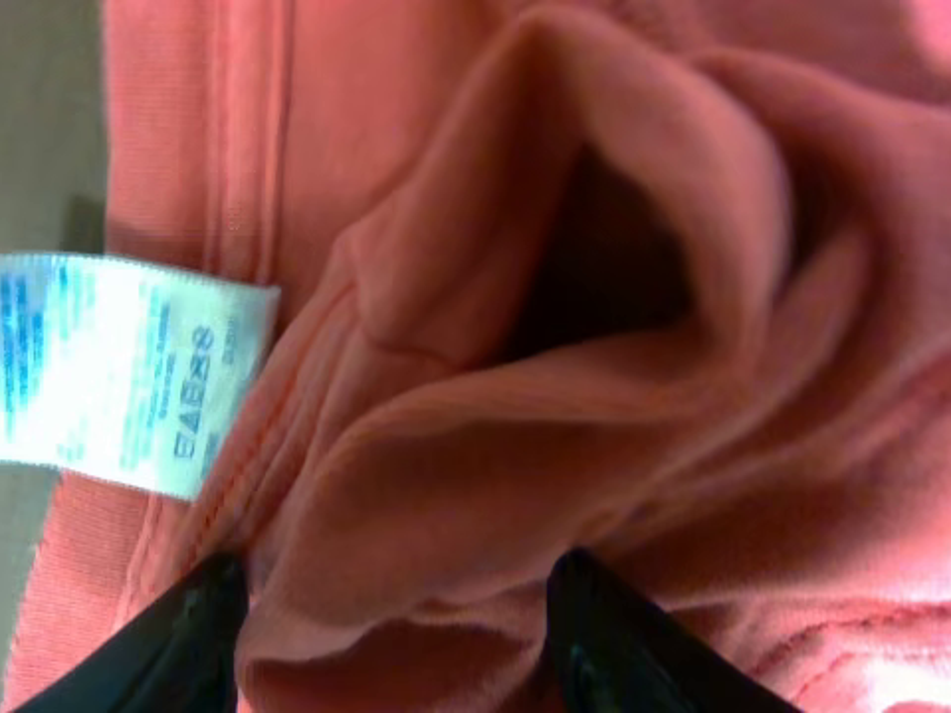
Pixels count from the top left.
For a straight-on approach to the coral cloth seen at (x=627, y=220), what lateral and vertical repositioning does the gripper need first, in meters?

0.032 right, 0.051 up

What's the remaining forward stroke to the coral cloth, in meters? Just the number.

0.015

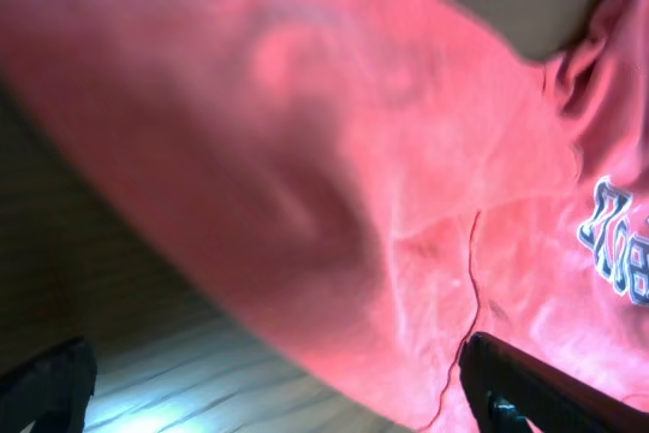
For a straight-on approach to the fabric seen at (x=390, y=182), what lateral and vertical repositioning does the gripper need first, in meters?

0.044 right, 0.017 up

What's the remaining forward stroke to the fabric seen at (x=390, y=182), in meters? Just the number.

0.074

